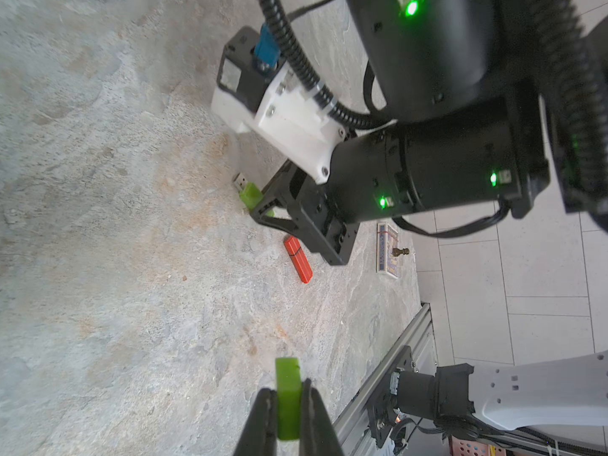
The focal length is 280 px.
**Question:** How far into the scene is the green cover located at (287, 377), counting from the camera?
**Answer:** Around 3.7 inches

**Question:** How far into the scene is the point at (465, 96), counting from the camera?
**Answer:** Around 5.4 inches

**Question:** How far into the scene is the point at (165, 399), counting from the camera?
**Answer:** Around 7.2 inches

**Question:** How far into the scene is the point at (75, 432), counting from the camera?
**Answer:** Around 5.6 inches

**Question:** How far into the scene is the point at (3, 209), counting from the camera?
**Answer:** Around 5.2 inches

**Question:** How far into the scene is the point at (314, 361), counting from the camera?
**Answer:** Around 12.6 inches

